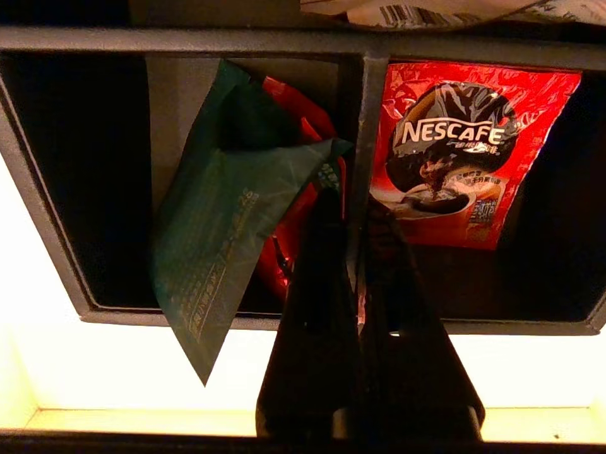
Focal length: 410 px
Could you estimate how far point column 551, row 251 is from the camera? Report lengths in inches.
7.5in
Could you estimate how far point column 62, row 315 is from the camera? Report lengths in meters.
0.312m
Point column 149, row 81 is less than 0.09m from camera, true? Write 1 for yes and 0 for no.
0
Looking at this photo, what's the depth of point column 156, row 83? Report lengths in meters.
0.193m
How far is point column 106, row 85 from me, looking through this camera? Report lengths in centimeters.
16.7cm
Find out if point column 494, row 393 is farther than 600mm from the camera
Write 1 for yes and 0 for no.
0
